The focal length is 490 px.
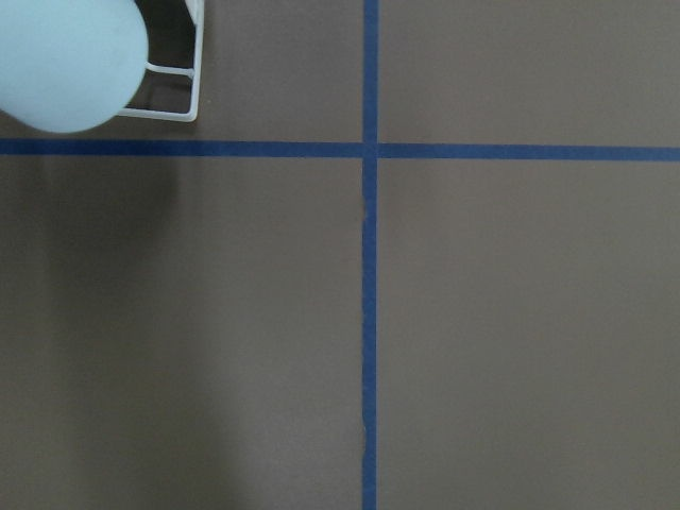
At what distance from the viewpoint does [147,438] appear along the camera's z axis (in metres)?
0.314

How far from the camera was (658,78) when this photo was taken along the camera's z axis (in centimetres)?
34.5

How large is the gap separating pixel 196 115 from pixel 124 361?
6.34 inches

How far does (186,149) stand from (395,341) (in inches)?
7.26

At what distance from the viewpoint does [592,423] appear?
0.353m

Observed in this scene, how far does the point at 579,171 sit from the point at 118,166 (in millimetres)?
306

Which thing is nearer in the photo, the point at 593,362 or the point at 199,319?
the point at 199,319

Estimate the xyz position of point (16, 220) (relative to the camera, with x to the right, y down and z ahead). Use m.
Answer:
(-0.197, -0.020, 0.298)

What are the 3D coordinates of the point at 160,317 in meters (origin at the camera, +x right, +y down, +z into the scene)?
(-0.114, 0.040, 0.311)

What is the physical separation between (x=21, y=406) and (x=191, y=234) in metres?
0.149

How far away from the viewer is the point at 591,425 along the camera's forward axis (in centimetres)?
35.3

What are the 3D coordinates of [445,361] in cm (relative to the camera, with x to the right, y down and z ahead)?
(7.1, 7.4, 33.6)

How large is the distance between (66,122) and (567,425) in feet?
1.181

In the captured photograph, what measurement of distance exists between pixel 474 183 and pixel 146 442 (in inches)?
10.77

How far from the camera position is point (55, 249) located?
301mm

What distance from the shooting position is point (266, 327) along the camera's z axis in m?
0.320

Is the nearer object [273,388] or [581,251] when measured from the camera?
[273,388]

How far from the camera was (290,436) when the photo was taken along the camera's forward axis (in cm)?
32.6

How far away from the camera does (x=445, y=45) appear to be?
1.066 ft

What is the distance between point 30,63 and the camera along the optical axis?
0.172m

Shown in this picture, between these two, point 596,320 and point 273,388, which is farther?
point 596,320
